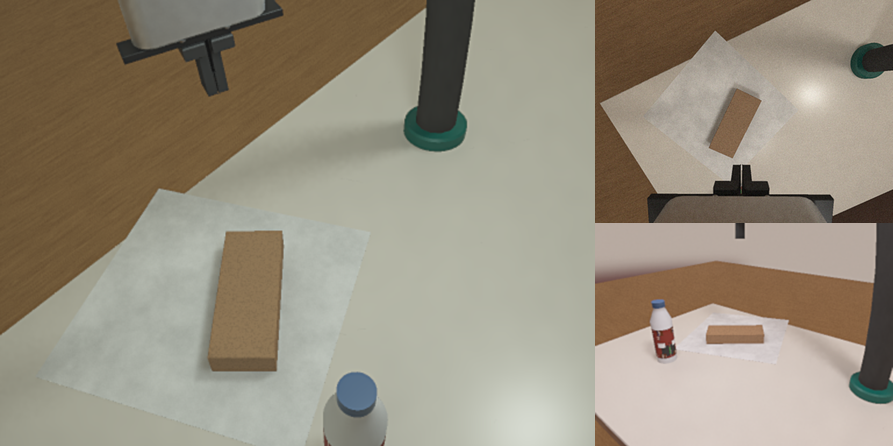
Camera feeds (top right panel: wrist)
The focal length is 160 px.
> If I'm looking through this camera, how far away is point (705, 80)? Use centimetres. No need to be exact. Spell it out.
Forty-two centimetres
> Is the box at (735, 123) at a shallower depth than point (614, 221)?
Yes
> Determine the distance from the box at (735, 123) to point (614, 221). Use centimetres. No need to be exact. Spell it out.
One hundred sixty-five centimetres
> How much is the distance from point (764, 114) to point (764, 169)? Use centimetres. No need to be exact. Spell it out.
Sixteen centimetres
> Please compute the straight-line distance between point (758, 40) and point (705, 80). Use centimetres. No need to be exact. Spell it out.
Seventeen centimetres
